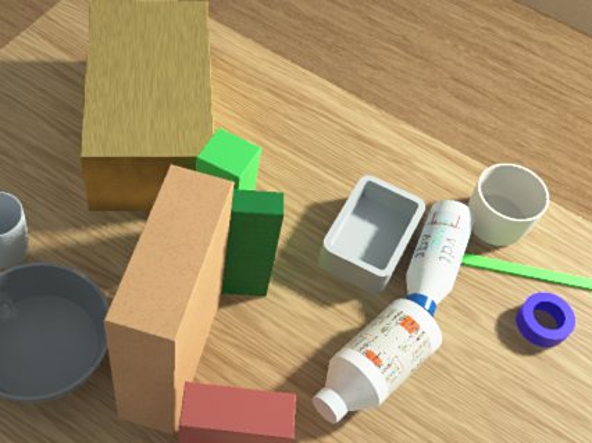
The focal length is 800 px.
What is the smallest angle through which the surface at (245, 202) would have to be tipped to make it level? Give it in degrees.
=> ~0°
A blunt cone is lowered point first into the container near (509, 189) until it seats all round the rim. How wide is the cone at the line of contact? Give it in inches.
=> ~3 inches
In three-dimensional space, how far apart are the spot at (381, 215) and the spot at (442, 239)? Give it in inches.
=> ~3 inches
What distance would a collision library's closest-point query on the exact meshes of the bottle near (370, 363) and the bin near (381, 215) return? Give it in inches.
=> ~1 inch
